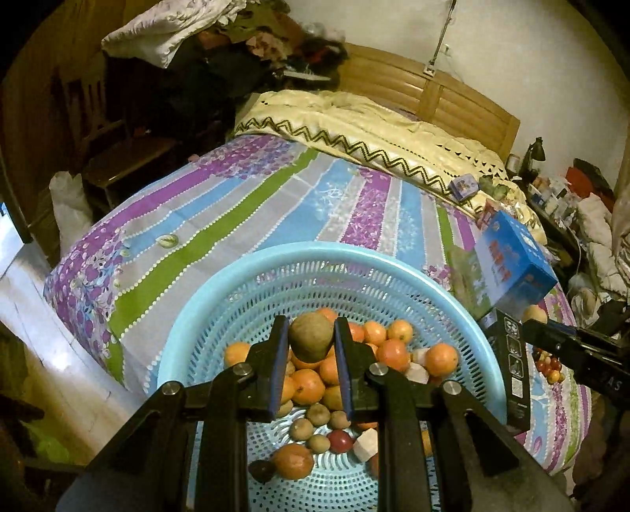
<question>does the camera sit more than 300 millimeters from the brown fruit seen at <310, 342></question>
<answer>No</answer>
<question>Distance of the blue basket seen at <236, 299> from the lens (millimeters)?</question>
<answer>240 millimeters</answer>
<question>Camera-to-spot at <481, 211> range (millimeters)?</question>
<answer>722 millimeters</answer>
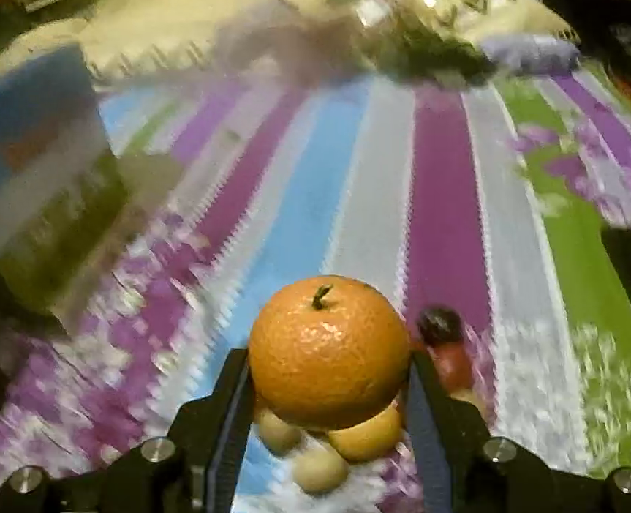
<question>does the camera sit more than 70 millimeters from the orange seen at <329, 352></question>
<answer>Yes</answer>
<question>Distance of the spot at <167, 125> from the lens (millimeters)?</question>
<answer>593 millimeters</answer>
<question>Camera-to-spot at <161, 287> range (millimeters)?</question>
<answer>318 millimeters</answer>
